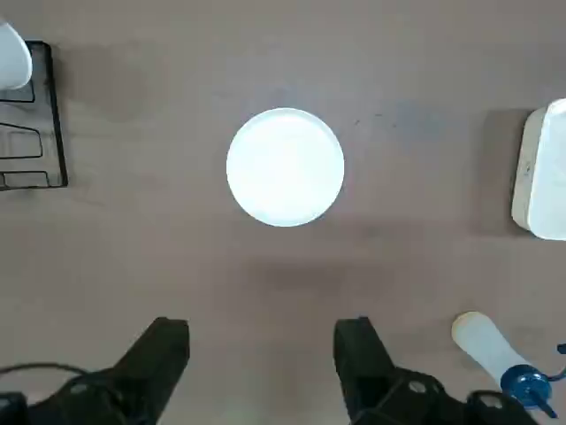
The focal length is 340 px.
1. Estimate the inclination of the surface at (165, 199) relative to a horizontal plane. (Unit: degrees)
0
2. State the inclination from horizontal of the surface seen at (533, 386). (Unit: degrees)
3
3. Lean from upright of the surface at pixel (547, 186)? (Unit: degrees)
89
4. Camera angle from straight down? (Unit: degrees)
10
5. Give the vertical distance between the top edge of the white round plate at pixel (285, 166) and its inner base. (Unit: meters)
0.02
